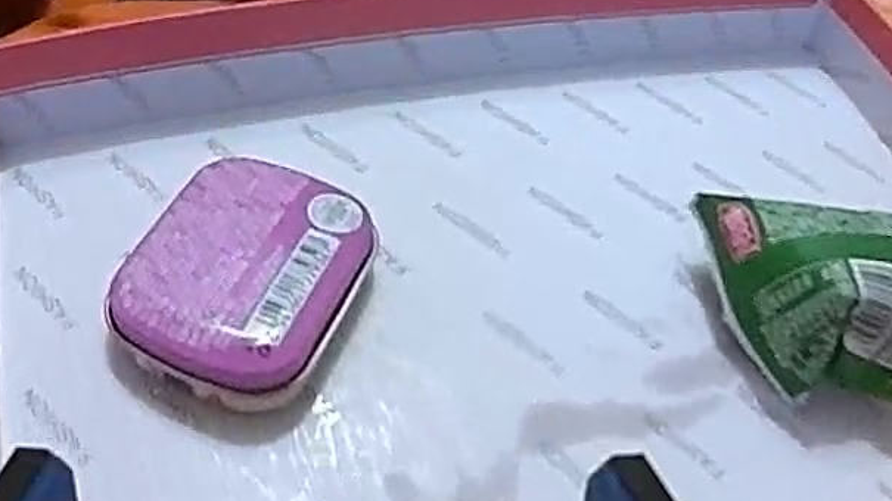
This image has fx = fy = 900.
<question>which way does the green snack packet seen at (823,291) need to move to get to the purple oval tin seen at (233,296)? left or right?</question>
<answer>left</answer>
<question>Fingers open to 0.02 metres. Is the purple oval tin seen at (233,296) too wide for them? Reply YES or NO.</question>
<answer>YES</answer>
